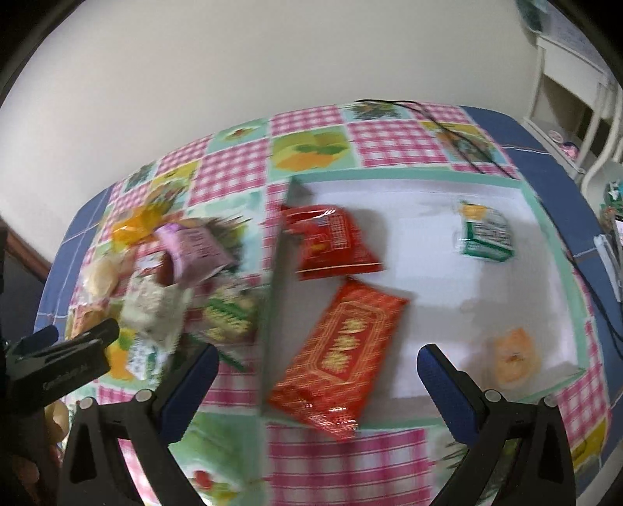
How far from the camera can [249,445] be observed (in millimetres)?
150

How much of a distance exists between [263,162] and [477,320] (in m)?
0.317

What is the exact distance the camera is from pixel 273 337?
0.591 feet

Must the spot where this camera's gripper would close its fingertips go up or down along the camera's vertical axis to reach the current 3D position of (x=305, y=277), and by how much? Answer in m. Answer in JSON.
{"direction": "up", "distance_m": 0.034}

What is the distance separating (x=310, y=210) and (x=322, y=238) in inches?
1.25

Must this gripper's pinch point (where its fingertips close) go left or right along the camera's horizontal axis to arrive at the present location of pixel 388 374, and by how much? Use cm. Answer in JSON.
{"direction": "right", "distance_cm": 5.3}

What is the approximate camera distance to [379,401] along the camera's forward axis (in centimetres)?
15.4

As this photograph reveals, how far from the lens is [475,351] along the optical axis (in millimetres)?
155

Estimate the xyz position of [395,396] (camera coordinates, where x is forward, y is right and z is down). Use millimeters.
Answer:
(154, 59, 90)

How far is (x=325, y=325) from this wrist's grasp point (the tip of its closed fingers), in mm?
42

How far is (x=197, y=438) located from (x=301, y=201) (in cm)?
25.8

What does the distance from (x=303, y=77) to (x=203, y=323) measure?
0.431 m

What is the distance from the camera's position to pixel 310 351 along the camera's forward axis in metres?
0.160

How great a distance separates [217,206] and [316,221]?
16.9 cm

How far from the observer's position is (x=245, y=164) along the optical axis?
1.017 feet

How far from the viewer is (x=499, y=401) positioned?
0.055 meters

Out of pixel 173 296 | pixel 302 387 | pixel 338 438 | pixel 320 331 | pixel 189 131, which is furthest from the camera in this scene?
pixel 189 131

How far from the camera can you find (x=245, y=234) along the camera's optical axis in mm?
253

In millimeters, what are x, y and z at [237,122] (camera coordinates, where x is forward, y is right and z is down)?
(384, -153, -297)

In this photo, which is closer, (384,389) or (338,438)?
(338,438)

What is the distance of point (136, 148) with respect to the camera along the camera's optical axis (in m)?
0.377

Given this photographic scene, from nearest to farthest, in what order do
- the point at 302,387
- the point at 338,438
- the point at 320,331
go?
the point at 338,438, the point at 302,387, the point at 320,331

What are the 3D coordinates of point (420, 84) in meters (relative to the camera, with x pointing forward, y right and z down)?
(0.330, 0.207, -0.377)

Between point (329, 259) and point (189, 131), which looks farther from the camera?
point (189, 131)

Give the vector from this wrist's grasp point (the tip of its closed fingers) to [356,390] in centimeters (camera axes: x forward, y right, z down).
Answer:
(0.7, 2.4, 3.6)

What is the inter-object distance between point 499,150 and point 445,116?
119 millimetres

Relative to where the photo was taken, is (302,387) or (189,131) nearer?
(302,387)
